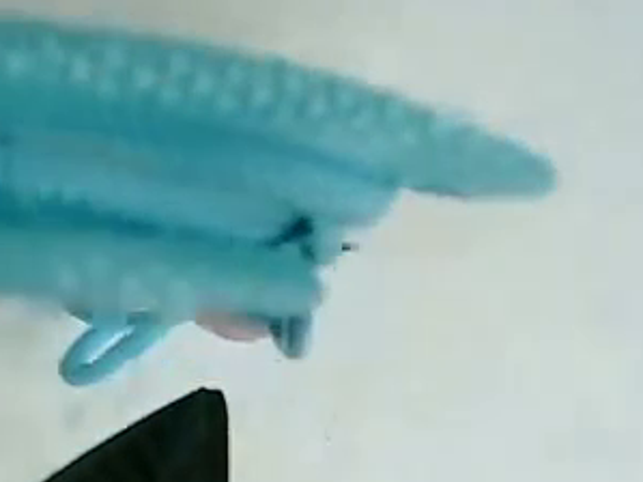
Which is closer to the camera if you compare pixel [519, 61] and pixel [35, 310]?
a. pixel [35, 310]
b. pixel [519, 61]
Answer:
a.
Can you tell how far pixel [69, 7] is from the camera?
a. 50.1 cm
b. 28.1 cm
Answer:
b.
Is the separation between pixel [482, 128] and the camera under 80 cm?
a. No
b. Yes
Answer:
b.
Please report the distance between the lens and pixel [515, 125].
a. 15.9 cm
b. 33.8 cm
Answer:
b.
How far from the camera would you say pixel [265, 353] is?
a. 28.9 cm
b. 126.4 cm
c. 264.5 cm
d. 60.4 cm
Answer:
a.
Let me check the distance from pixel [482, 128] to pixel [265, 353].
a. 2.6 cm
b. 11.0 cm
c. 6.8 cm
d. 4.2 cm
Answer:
b.
